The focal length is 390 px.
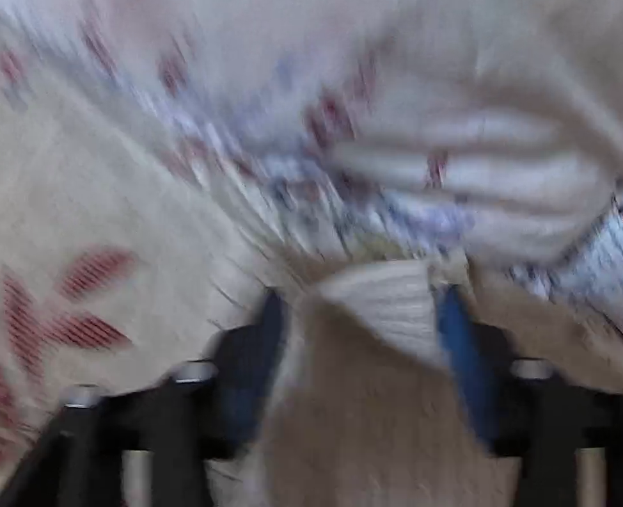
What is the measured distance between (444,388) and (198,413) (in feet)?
0.52

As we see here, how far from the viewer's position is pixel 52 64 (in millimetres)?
151

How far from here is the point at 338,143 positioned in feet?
0.53

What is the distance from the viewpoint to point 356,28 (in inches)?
4.51

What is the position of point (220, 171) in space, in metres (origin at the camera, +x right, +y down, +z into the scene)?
(-0.045, -0.039, 0.187)

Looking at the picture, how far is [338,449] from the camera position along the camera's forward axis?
0.16 meters

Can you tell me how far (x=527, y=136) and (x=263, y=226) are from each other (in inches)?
5.22

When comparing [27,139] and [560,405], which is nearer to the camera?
[560,405]

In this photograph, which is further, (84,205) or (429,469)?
(429,469)

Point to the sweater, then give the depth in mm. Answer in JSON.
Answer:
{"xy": [368, 474], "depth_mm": 157}

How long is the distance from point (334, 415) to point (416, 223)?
11.6 cm

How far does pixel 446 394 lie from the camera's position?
19.7cm

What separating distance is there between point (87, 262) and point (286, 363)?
3.61 inches

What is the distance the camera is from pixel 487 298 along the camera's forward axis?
0.813 ft

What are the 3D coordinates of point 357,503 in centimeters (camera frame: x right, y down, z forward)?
(1.6, 11.1, 14.7)

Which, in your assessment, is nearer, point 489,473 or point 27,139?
point 27,139

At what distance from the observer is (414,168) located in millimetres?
173

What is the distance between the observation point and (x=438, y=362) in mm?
200
